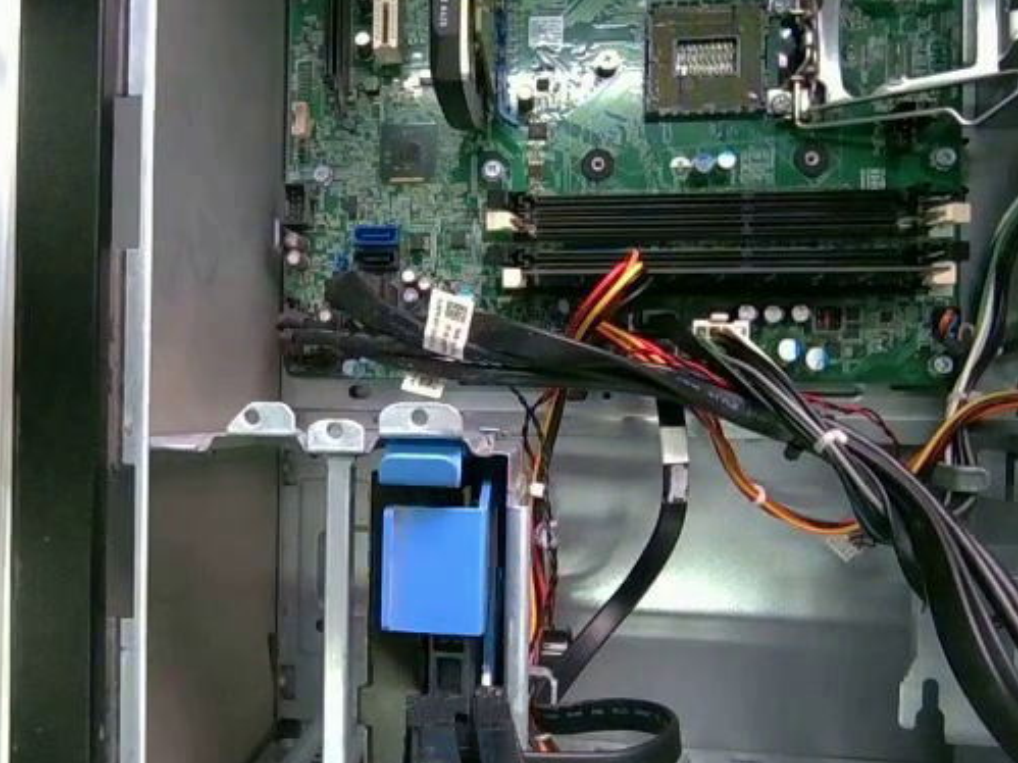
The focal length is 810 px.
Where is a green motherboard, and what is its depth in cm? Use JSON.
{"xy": [598, 7], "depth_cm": 29.7}
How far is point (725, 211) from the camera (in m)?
0.285
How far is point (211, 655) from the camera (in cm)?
25.5
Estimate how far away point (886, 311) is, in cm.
28.3
